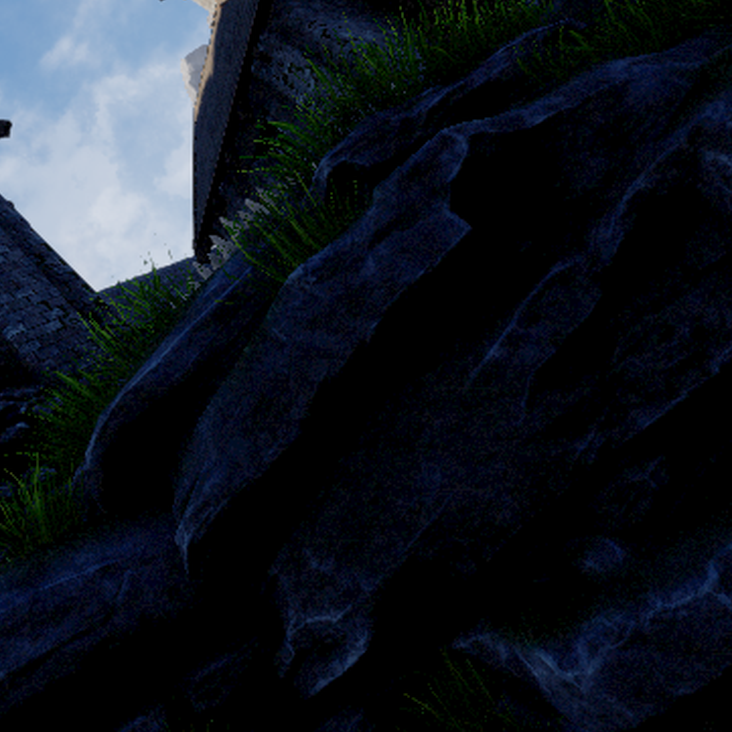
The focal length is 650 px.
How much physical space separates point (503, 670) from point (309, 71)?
11.3m

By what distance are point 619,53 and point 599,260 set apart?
2.59 meters

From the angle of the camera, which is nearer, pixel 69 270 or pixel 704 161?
pixel 704 161

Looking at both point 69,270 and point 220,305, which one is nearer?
point 220,305

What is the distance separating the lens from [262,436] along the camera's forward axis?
12.2ft

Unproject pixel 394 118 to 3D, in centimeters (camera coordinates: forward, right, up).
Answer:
(488, 21, 193)

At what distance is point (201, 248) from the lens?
52.9 ft

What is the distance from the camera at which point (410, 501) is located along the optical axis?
12.2ft

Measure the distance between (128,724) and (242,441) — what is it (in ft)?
6.06

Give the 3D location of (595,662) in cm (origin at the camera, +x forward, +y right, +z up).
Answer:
(345, 105, -135)

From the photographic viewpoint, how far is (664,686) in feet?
11.2

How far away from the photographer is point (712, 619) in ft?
10.9

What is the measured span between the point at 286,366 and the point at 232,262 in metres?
1.54

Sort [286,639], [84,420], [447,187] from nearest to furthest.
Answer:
[447,187] → [286,639] → [84,420]

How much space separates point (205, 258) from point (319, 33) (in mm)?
6405

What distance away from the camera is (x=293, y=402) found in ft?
12.0

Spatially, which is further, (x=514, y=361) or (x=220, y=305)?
(x=220, y=305)

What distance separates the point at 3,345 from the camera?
8.02 m

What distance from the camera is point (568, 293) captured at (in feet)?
12.2

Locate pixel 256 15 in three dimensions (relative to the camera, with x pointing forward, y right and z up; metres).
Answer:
(12.09, -2.21, 7.10)

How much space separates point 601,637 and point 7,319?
7632 millimetres

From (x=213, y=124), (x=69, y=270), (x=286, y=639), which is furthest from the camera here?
(x=213, y=124)

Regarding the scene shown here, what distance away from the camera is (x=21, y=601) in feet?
13.2
